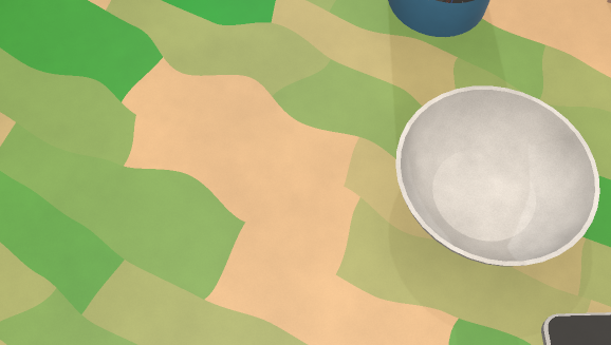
How far do you reckon the bowl at pixel (497, 176) is from the spot at (595, 173)? Round it. Answer in a sentence.
I'd say 6 cm.
Estimate the distance between the camera and the spot at (514, 123). Round it. Tell me briefly.
About 62 cm from the camera.
Estimate how far from the lens the spot at (455, 319) is. Round it. Tell me briefly.
57 cm.
What's the length of the vector from the spot at (96, 180) to the spot at (270, 169)? Round it. Tell me briefly.
Straight line: 12 cm.
